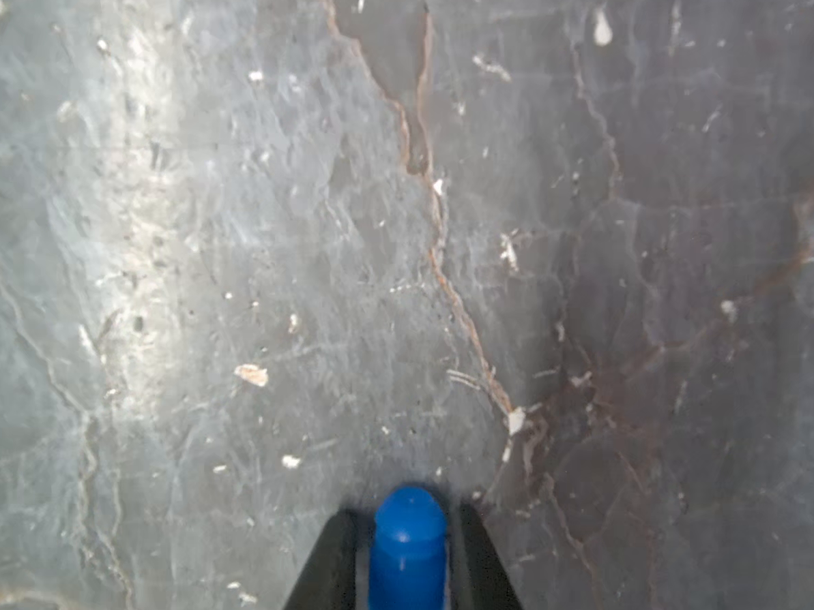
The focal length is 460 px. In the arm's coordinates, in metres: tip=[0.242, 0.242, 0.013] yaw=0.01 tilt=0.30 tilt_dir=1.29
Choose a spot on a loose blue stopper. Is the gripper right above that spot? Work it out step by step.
Loose blue stopper: pixel (407, 566)
Spot straight below the gripper: (398, 550)
Offset right in the image ≈ 0.001 m
Offset up in the image ≈ 0.002 m
Image right, in the arm's axes = (cos(yaw), sin(yaw)) = (cos(0.01), sin(0.01)) = (1.000, 0.010)
Image up, in the arm's axes = (-sin(yaw), cos(yaw)) = (-0.010, 1.000)
Move = offset right * image right + offset up * image up = 0.001 * (1.000, 0.010) + 0.002 * (-0.010, 1.000) = (0.001, 0.002) m
New position = tip + move = (0.242, 0.242) + (0.001, 0.002) = (0.243, 0.244) m
Distance to move = sqrt(0.001^2 + 0.002^2) = 0.002 m
Lined up (within 0.02 m)? 0.002 < 0.02, so yes
